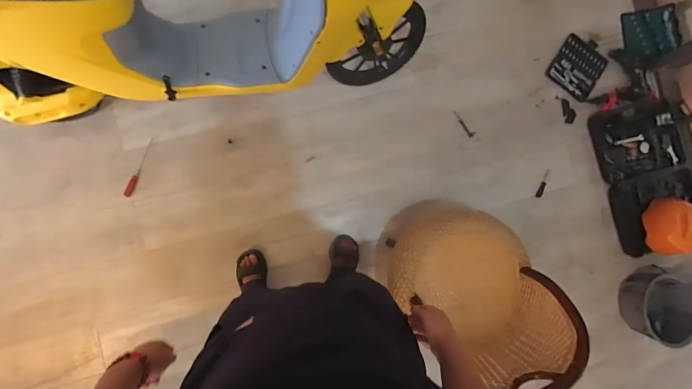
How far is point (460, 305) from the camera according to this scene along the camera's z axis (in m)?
1.141

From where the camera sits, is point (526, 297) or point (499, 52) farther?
point (499, 52)

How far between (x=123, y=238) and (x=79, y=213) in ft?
0.572

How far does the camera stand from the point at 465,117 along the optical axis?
1.480 metres

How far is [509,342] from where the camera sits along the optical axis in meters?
1.076

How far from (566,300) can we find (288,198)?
103.0cm

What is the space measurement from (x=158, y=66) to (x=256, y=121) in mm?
385

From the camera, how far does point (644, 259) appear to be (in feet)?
5.152

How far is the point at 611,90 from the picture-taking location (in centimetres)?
153.8

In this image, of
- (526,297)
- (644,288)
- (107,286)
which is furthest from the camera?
(644,288)

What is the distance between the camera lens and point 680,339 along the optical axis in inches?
60.10

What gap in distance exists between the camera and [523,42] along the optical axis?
1.476 m

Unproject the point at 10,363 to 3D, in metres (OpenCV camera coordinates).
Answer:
(-1.148, 0.578, 1.163)

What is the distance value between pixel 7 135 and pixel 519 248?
6.086ft

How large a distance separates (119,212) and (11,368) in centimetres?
61.2

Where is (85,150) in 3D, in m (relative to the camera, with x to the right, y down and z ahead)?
(-0.967, -0.164, 1.261)

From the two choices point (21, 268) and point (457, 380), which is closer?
point (457, 380)

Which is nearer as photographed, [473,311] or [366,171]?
[473,311]

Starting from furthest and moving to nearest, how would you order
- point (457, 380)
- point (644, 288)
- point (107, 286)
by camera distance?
1. point (644, 288)
2. point (107, 286)
3. point (457, 380)

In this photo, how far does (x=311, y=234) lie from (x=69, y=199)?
2.972 feet

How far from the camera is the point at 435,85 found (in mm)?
1448

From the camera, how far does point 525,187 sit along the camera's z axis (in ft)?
5.026

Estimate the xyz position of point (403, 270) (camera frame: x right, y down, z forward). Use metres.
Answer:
(0.187, 0.247, 1.102)
